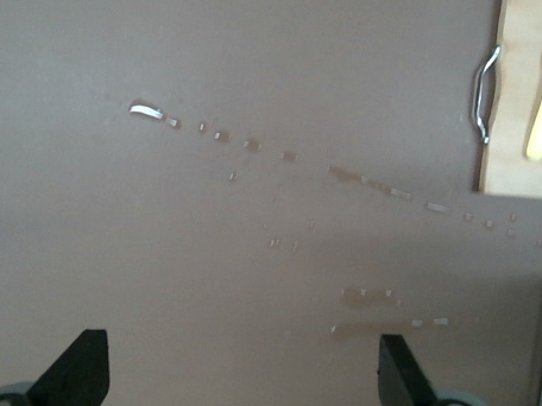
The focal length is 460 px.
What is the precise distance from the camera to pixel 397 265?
1.907 ft

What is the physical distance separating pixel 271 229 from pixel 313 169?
90mm

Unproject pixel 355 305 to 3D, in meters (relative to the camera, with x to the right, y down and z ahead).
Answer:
(0.108, 0.130, 0.587)

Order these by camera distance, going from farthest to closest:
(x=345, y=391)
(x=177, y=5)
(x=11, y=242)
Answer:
(x=345, y=391) → (x=11, y=242) → (x=177, y=5)

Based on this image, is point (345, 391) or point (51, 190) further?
point (345, 391)

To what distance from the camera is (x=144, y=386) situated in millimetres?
592

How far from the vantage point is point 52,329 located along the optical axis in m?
0.58

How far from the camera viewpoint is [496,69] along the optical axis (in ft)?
1.77

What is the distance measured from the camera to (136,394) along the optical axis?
0.59 metres

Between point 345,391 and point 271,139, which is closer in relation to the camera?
point 271,139

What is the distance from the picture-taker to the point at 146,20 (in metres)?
0.53

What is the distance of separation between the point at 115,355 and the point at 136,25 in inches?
15.89

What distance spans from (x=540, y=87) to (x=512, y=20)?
85 mm

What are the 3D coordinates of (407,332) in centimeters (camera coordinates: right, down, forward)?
(17.5, 16.7, 59.5)

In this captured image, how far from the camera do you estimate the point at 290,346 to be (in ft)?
1.94

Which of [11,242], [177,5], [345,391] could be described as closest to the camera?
[177,5]

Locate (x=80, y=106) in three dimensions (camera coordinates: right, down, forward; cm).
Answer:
(-22.4, -11.4, 53.7)

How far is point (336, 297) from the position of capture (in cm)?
58.5

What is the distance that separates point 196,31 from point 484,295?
1.589 ft

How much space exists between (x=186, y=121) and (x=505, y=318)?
0.48m

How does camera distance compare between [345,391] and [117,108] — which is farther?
[345,391]

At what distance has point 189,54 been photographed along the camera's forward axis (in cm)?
53.3

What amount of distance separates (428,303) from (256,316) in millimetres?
220
